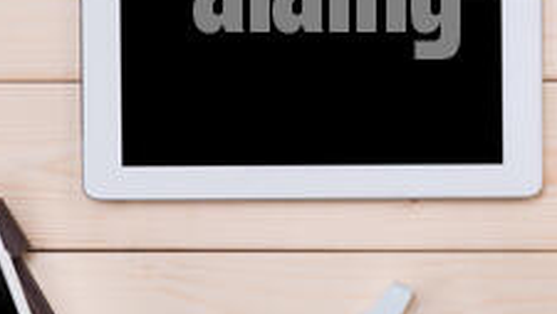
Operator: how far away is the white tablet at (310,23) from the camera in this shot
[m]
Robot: 0.797 metres
